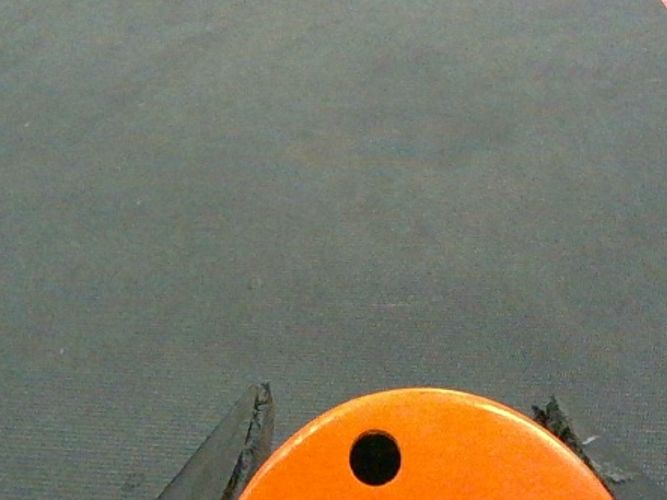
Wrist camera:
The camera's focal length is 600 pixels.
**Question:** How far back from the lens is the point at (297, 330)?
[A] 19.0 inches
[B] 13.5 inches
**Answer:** [B] 13.5 inches

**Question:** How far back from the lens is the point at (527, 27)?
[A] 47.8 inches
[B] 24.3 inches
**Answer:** [B] 24.3 inches

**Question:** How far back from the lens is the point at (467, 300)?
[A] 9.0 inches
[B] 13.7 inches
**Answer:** [B] 13.7 inches

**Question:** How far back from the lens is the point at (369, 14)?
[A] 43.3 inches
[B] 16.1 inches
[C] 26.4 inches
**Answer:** [C] 26.4 inches

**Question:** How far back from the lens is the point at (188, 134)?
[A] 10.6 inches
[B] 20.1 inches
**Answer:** [B] 20.1 inches

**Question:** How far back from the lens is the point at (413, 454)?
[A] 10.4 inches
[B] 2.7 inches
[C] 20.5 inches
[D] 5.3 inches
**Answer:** [B] 2.7 inches

